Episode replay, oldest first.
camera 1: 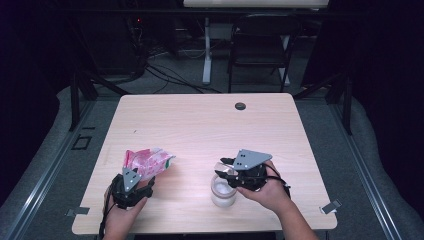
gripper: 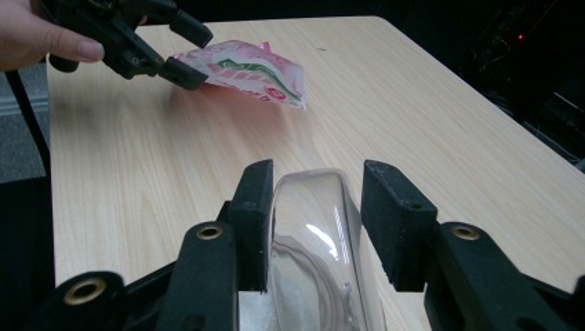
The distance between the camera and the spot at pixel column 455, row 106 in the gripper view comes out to 460 mm.
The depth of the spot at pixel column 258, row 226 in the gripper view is 73 mm.
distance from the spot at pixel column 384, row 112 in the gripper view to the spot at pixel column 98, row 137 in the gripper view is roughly 345 mm
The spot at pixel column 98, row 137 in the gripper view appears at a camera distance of 300 mm.
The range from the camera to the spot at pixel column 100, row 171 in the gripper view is 276 mm.
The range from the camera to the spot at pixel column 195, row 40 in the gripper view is 320 mm.
